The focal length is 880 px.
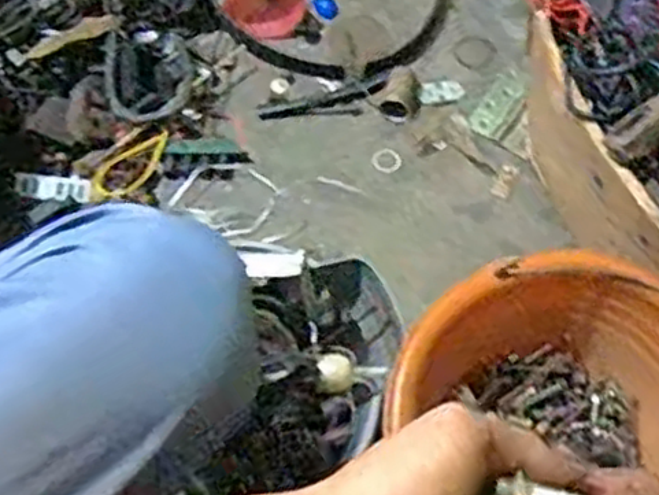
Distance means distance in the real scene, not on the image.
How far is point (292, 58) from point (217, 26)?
0.087 metres

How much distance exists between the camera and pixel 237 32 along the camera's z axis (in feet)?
3.113

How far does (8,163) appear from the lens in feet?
2.780

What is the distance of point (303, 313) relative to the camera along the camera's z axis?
2.468ft

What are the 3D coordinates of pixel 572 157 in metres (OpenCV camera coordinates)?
(0.243, -0.091, 0.863)

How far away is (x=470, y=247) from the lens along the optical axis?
0.845m

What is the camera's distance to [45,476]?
1.172 feet

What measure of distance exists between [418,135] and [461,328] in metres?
0.266

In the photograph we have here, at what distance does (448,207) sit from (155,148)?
296 mm

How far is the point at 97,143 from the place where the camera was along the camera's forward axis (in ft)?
2.895

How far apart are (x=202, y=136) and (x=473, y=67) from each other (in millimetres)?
301

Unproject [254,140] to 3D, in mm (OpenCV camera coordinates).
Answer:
(-75, -112, 908)

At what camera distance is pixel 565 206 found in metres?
0.861

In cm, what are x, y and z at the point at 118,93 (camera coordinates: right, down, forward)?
(-21.2, -15.8, 90.5)

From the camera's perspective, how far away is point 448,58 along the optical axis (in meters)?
0.947

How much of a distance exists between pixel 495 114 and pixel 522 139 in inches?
1.62

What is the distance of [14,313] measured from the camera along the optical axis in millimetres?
362
